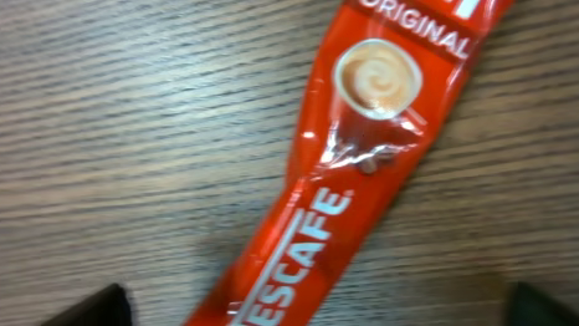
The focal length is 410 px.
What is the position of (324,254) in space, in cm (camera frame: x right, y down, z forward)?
(0.8, 2.1, 9.0)

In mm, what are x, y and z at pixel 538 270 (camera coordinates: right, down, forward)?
(60, 26, 91)

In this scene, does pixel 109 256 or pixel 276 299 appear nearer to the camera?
pixel 276 299

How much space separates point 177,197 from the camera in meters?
0.115

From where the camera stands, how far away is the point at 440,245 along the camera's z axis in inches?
3.82

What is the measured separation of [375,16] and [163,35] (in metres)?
0.058

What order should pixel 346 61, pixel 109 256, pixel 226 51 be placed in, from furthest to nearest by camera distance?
pixel 109 256, pixel 226 51, pixel 346 61

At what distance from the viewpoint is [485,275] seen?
95 millimetres

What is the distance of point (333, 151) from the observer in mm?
87

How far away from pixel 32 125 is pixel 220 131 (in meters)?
0.060

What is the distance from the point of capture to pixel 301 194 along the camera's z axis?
0.087m

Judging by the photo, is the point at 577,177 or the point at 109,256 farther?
the point at 109,256

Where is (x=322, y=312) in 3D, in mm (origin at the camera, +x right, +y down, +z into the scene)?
(9, 41, 109)

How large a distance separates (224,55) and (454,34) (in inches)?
2.21

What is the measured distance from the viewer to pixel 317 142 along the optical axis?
8.7 centimetres

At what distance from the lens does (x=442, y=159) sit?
9.4 cm

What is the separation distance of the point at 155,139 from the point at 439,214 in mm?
78

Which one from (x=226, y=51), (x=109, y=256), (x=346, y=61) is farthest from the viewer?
(x=109, y=256)

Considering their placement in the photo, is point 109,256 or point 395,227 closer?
point 395,227

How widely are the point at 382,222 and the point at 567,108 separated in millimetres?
49

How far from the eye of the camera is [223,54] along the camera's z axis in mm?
105

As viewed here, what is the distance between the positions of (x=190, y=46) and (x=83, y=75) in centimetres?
3.4

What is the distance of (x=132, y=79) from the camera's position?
0.113 m
